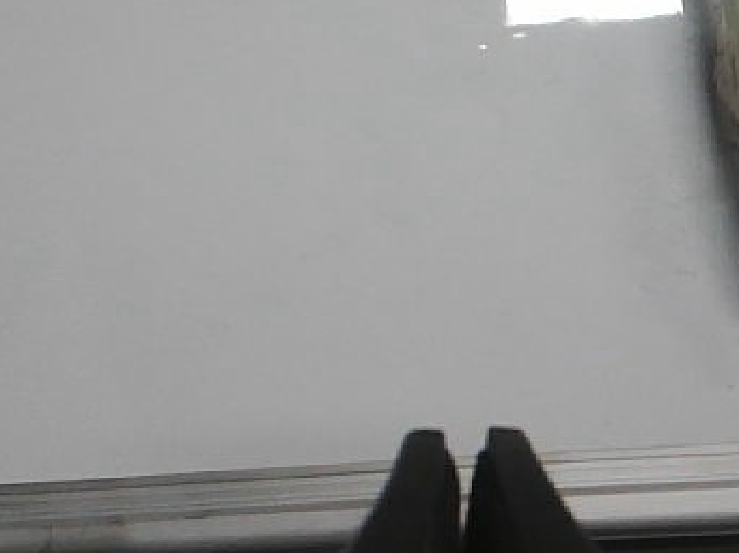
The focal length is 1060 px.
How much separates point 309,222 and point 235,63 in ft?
0.17

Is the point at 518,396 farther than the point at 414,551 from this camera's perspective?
Yes

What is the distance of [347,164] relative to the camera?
0.971ft

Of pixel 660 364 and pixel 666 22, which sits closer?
pixel 660 364

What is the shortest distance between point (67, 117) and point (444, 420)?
136 millimetres

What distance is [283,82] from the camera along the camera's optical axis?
11.94 inches

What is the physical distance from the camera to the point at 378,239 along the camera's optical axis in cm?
29.0

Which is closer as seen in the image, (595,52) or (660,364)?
(660,364)

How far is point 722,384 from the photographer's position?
272 millimetres

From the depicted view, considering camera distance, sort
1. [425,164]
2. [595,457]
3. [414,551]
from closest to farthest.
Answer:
[414,551], [595,457], [425,164]

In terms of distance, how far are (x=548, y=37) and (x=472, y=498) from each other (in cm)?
22.1

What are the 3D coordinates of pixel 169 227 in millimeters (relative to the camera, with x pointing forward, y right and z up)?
(297, -55, 14)

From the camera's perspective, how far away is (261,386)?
284 millimetres

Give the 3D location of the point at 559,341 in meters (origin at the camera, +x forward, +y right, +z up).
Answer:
(0.279, 0.050, -0.017)

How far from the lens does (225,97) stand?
304 millimetres

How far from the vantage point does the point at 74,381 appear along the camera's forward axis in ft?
0.95

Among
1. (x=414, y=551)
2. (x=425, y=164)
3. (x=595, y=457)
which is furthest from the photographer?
(x=425, y=164)

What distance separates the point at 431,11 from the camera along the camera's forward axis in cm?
30.4

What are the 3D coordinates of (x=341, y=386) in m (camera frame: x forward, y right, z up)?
(0.282, -0.007, -0.029)

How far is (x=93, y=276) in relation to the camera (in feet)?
0.97

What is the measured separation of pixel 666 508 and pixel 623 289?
0.06 m

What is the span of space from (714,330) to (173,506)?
0.15m

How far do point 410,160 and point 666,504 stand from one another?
113 millimetres
